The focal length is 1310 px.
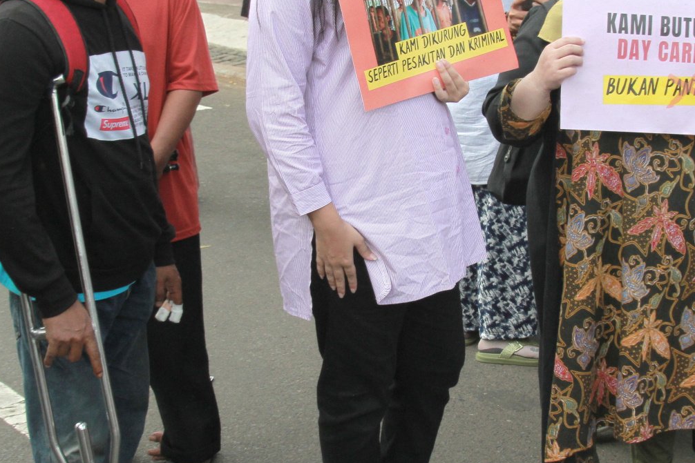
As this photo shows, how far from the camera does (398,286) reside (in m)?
3.10

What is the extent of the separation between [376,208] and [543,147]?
715 mm

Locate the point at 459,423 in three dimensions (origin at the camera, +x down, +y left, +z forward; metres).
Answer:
(0.65, -0.38, 4.44)

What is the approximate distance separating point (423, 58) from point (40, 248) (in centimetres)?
100

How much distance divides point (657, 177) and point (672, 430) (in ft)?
2.36

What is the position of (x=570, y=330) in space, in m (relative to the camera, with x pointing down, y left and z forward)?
(0.27, -0.60, 3.51)

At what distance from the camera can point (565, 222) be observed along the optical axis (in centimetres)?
351

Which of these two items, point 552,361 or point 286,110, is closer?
point 286,110

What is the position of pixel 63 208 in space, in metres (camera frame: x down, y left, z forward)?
(-0.05, 0.62, 2.90)

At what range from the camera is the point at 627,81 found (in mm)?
3346

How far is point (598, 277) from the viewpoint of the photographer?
3.50 m

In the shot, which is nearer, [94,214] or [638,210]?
[94,214]

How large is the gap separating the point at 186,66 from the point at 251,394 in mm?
1541

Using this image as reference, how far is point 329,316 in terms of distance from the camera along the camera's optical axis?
319 centimetres

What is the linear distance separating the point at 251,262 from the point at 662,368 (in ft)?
10.1

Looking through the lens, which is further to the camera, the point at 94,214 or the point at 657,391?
the point at 657,391

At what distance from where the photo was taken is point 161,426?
177 inches

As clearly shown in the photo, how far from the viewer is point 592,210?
3.46 meters

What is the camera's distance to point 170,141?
3.49 metres

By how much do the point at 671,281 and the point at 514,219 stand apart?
1.52m

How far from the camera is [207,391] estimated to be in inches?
157
